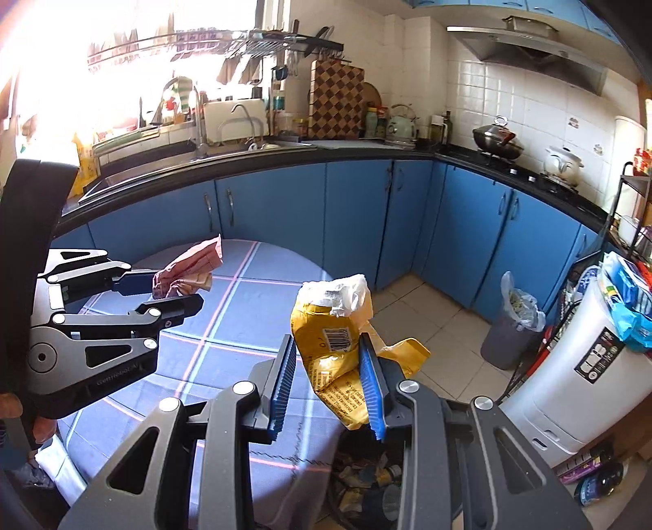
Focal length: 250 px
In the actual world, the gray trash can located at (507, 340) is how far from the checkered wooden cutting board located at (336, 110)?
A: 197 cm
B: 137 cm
B
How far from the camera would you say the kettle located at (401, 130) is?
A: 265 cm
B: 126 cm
B
